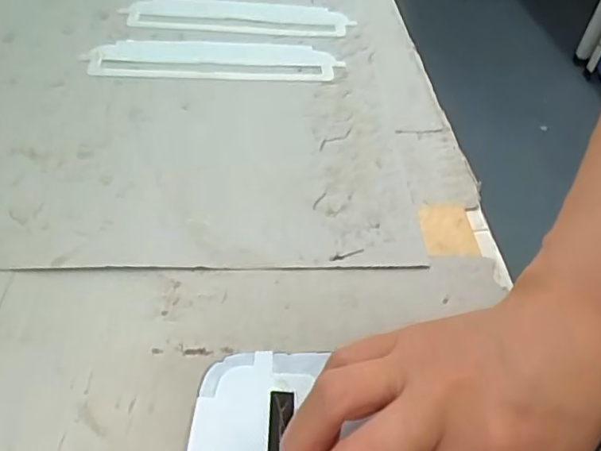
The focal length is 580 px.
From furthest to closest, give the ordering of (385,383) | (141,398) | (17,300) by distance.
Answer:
(17,300), (141,398), (385,383)

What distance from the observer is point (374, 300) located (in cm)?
29.0

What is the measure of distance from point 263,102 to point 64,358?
215 millimetres

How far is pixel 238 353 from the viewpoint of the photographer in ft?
0.868

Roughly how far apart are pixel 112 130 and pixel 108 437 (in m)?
0.203

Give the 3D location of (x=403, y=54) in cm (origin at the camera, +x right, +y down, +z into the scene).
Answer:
(8.0, -13.4, 45.1)

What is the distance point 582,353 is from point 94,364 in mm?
202

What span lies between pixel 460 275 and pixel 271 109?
0.555 feet

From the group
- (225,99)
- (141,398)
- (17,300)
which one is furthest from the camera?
(225,99)

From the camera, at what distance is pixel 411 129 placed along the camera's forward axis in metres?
0.385

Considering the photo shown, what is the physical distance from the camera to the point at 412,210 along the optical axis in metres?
0.331

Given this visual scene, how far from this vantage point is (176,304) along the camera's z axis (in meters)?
0.282

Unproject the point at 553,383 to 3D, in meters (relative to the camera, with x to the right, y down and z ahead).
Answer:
(0.090, 0.056, 0.204)

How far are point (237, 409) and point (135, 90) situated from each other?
24.8cm

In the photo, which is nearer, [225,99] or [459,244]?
[459,244]

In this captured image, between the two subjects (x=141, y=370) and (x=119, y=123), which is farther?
(x=119, y=123)

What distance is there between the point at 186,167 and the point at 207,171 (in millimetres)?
14

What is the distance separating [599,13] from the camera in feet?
5.448

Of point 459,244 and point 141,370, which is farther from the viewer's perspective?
point 459,244

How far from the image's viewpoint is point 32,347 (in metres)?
0.262

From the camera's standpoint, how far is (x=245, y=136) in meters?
0.368

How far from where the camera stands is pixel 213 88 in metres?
0.408

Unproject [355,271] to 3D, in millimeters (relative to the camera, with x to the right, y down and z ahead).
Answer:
(29, 24, 300)
